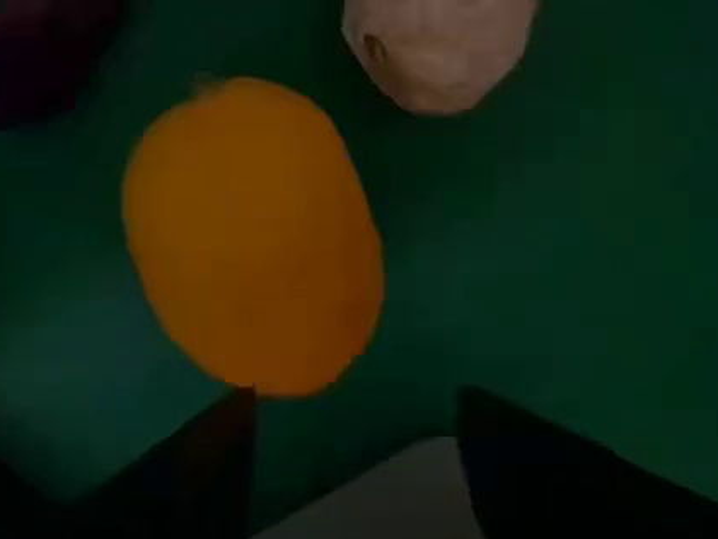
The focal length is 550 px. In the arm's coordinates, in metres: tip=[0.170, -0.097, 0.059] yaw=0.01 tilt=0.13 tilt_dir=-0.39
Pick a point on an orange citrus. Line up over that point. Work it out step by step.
Orange citrus: at (253, 231)
Spot straight below the gripper: (340, 351)
Error right in the image ~ -0.020 m
Error up in the image ~ 0.032 m
Image right, in the arm's axes = (cos(yaw), sin(yaw)) = (cos(0.01), sin(0.01)) = (1.000, 0.010)
Image up, in the arm's axes = (-sin(yaw), cos(yaw)) = (-0.010, 1.000)
Move = error right * image right + error up * image up = -0.020 * (1.000, 0.010) + 0.032 * (-0.010, 1.000) = (-0.020, 0.032) m
New position = tip + move = (0.170, -0.097) + (-0.020, 0.032) = (0.150, -0.065) m
Length of the move = sqrt((-0.020)**2 + 0.032**2) = 0.038 m
Lined up before moving (within 0.02 m)? 0.038 >= 0.02, so no
